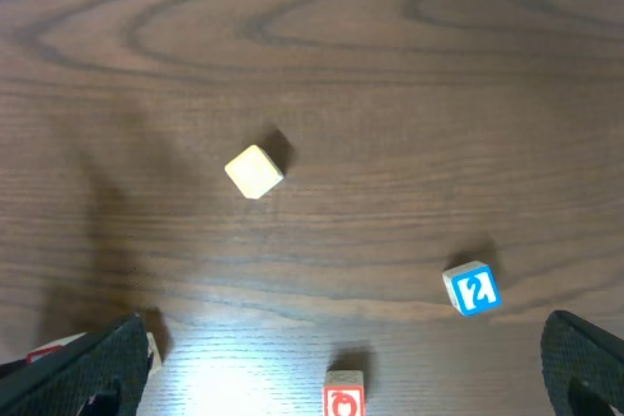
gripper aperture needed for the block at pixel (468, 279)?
About 33 millimeters
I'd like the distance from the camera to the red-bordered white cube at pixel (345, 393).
About 298 millimeters
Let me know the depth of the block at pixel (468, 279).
About 298 millimeters
